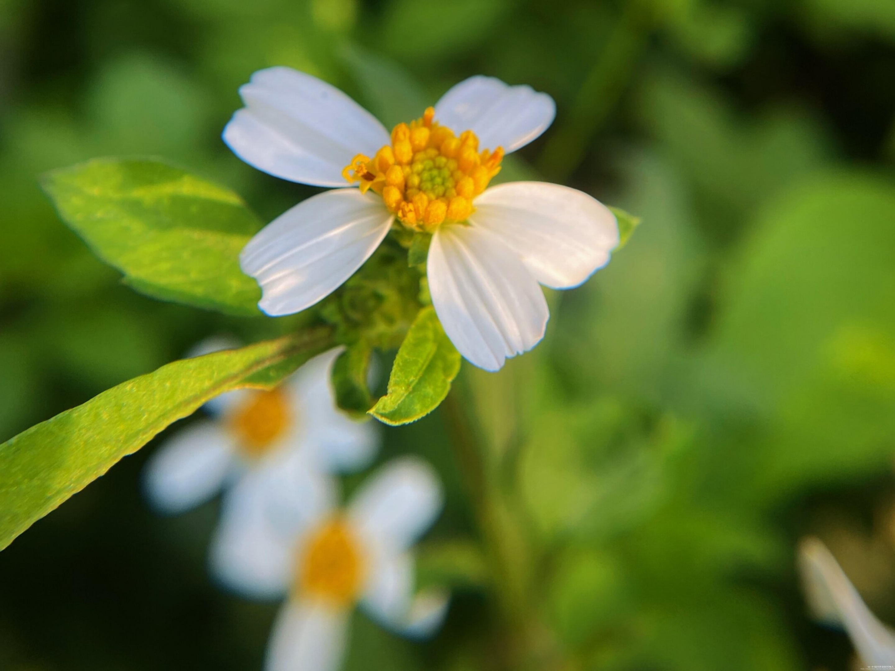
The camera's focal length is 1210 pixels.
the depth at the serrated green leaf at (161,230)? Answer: 8.9 cm
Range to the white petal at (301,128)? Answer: 8.8 cm
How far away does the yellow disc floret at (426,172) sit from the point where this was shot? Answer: 8.6 cm
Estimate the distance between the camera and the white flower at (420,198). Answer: 8.5 cm
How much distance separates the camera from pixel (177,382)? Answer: 8.0 cm
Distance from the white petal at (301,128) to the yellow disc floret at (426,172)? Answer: 1.0 cm
